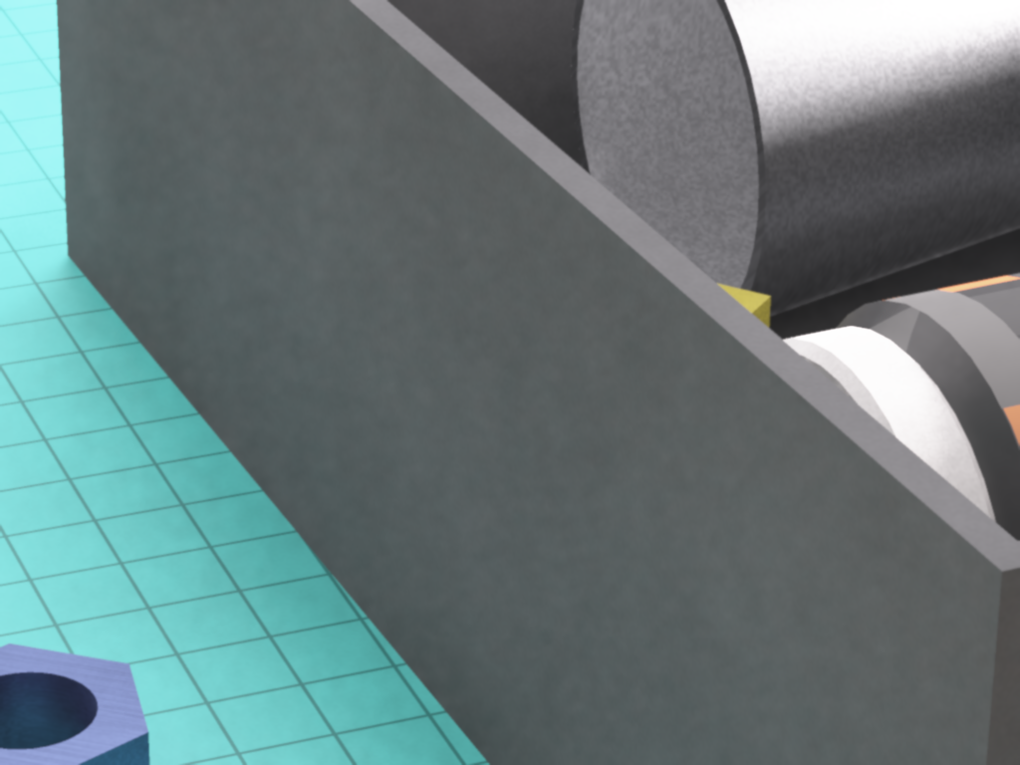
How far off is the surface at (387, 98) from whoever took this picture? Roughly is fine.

approximately 64 centimeters

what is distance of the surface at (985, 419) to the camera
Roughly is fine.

approximately 61 centimeters

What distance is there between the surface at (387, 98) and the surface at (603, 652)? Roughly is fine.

approximately 11 centimeters

